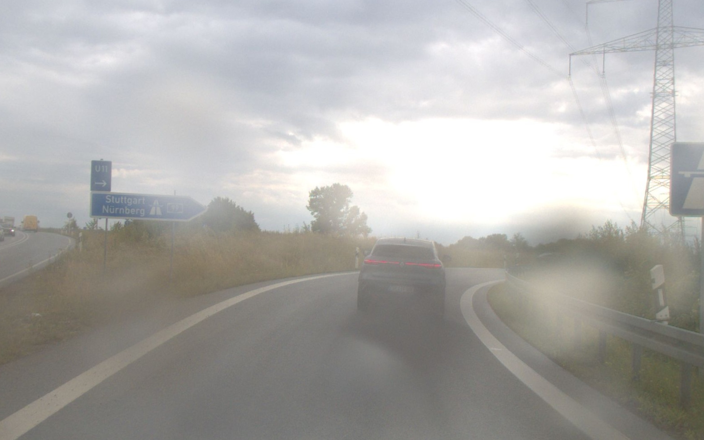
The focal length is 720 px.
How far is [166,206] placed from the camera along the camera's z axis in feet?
73.1

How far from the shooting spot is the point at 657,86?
902cm

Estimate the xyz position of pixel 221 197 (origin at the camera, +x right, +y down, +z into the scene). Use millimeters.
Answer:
(-4101, -683, 22655)

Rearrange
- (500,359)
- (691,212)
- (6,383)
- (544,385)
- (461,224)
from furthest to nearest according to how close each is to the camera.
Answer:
(461,224)
(500,359)
(691,212)
(544,385)
(6,383)

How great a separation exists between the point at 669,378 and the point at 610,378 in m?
0.63

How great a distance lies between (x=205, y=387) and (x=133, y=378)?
2.45ft

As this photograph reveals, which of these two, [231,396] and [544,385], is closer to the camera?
[231,396]

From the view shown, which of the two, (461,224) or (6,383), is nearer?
(6,383)

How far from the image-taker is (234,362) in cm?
819

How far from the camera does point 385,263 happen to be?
13599mm

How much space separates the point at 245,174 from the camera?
22.8m

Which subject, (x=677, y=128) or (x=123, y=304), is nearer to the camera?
(x=677, y=128)

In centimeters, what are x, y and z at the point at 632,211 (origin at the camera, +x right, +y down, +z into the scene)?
(312, -9, 814)

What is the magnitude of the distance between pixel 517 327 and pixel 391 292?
2.42 metres

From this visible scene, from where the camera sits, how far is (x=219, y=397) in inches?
258

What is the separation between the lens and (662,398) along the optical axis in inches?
319

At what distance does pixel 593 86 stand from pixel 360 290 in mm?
6105

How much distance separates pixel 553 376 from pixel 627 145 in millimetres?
2883

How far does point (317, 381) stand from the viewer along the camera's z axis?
24.9ft

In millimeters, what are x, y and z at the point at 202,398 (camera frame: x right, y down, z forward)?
(-1358, 1537, 6503)

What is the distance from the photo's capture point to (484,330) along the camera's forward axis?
12.9m

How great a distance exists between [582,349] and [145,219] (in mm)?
14799

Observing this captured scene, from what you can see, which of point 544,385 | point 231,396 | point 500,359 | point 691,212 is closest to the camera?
point 231,396
